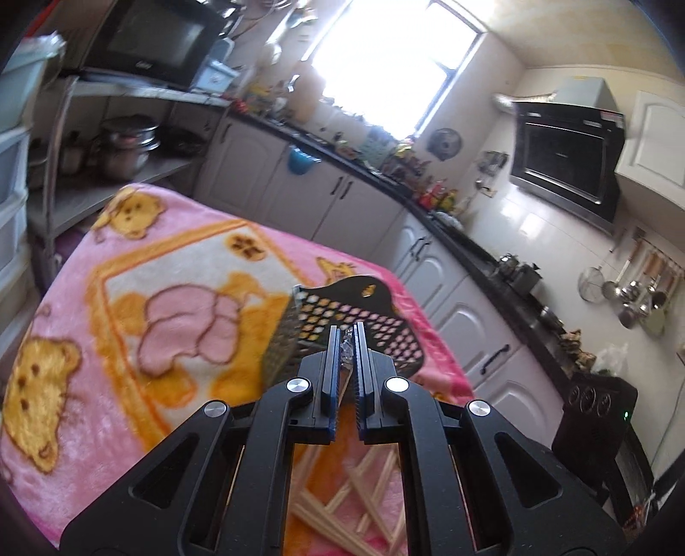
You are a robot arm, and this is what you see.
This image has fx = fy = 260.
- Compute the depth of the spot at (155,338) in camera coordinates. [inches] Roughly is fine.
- I'd say 10in.
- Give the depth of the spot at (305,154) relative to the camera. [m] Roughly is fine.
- Approximately 1.39m.
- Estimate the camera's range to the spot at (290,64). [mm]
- 1490mm, roughly.
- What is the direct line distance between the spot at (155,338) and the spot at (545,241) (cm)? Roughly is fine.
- 165cm
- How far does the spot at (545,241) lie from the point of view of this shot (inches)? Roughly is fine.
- The spot at (545,241) sits about 45in away.
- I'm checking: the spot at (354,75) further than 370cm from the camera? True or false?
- false
